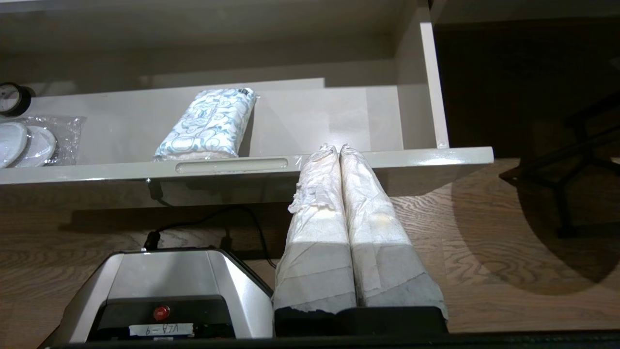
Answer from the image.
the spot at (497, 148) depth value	927 mm
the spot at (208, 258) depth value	643 mm
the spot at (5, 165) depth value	514 mm
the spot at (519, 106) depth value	948 mm
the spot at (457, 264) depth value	850 mm
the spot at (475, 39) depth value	1006 mm
